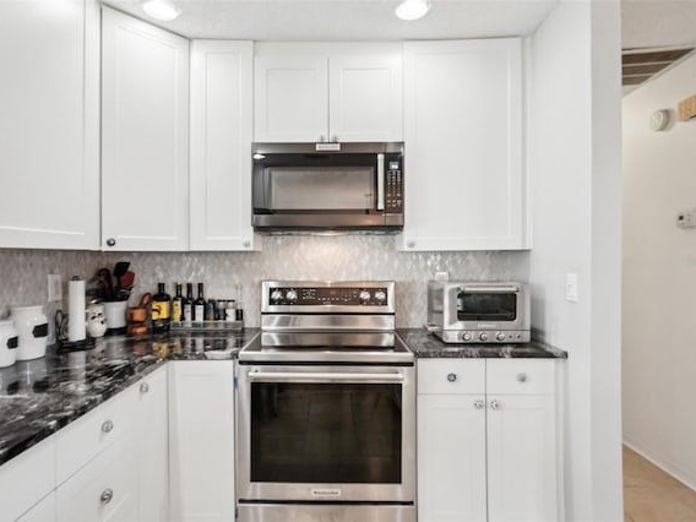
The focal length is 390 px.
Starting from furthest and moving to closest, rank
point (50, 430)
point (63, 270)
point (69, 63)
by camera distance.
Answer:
point (63, 270) → point (69, 63) → point (50, 430)

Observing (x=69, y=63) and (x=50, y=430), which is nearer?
(x=50, y=430)

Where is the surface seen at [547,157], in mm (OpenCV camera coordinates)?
(951, -495, 1878)

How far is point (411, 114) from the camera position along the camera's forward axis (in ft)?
6.66

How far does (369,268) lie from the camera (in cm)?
234

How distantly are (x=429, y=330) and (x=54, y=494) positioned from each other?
1695mm

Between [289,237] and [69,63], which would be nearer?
[69,63]

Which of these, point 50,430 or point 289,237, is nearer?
point 50,430

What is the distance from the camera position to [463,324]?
185cm

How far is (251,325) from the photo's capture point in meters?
2.32

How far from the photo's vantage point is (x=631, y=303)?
9.13 feet

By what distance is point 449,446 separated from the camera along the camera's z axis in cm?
171

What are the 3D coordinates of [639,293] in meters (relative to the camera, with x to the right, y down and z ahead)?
(1.99, 0.22, 2.71)

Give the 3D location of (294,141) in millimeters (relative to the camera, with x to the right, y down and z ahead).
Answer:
(-280, -625, 2025)

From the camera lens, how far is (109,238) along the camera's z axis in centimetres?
175

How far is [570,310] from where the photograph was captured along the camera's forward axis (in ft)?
5.53

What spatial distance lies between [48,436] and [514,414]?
1.68 metres

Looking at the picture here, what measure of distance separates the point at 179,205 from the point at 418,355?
140cm

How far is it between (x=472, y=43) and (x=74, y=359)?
2.38m

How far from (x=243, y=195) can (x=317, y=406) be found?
1.12m

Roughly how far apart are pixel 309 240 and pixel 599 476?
1.74 meters

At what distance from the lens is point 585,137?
157 centimetres

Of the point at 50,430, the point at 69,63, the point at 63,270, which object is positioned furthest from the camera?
the point at 63,270
